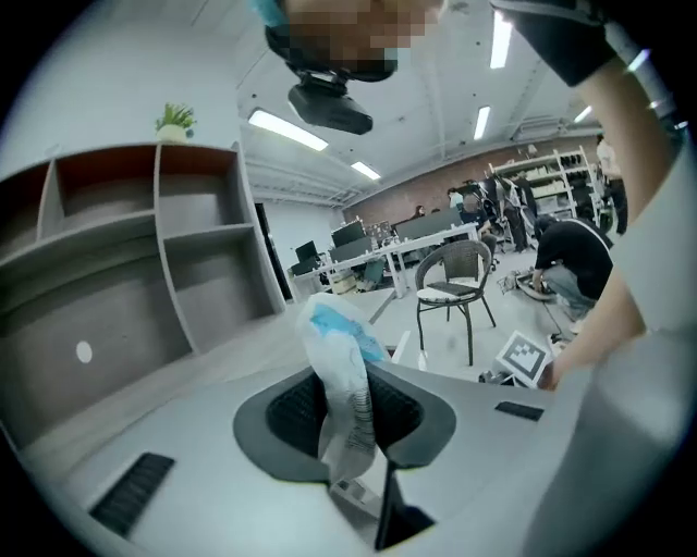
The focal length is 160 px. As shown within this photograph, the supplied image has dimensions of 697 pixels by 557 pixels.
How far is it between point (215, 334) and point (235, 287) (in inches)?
6.35

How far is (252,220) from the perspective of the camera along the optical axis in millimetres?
444

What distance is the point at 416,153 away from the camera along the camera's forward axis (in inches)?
141.46

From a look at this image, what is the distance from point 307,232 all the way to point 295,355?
15.437ft

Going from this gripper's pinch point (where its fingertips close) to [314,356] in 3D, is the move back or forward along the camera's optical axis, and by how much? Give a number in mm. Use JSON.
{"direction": "back", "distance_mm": 21}

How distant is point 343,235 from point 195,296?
2.52 metres

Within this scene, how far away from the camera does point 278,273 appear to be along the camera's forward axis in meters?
3.81

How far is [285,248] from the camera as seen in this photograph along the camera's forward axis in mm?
3951

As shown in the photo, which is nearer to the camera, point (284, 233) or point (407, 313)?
point (407, 313)

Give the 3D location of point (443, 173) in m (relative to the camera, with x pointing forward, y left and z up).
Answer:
(3.855, -2.807, 2.979)

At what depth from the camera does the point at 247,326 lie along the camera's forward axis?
427 millimetres

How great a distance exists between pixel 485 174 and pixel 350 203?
4263 mm

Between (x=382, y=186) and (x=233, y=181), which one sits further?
(x=382, y=186)

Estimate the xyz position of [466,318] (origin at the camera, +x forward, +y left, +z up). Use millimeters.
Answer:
(794, -684, -239)

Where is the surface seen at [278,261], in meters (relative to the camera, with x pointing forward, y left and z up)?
(3.757, 1.639, 0.355)

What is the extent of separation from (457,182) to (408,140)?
1.95 m

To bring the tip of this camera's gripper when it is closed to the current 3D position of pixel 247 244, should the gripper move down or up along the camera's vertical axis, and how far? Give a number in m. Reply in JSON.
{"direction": "up", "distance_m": 0.158}

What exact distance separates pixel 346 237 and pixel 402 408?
108.12 inches

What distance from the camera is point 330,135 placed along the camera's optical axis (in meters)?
2.33

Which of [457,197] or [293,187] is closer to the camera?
[457,197]

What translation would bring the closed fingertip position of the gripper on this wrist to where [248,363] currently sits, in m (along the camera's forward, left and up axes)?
(0.086, 0.146, -0.071)

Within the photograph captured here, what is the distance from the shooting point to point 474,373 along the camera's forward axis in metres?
0.71

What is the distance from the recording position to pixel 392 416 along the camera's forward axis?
0.07 metres

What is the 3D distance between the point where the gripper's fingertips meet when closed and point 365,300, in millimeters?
214

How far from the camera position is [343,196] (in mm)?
4952

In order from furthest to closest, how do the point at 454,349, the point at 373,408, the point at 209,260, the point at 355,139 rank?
the point at 355,139, the point at 454,349, the point at 209,260, the point at 373,408

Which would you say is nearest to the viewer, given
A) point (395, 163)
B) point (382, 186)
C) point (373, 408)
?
point (373, 408)
